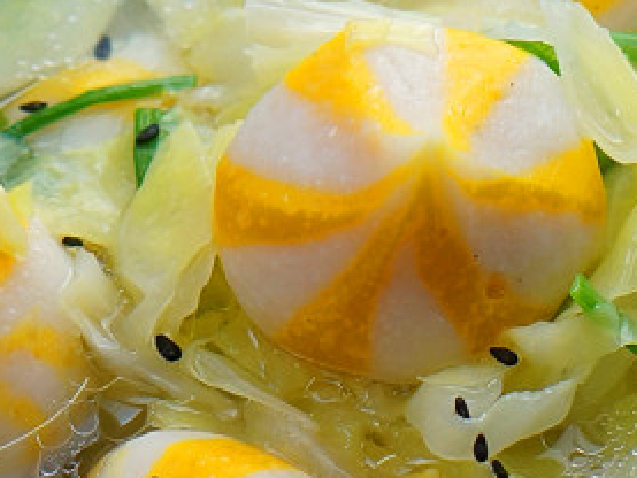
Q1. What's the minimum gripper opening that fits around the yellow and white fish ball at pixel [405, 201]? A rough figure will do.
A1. Edge to edge, the yellow and white fish ball at pixel [405, 201] spans 4 centimeters.

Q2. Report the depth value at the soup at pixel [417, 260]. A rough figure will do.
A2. The image puts the soup at pixel [417, 260] at a depth of 40 centimeters.

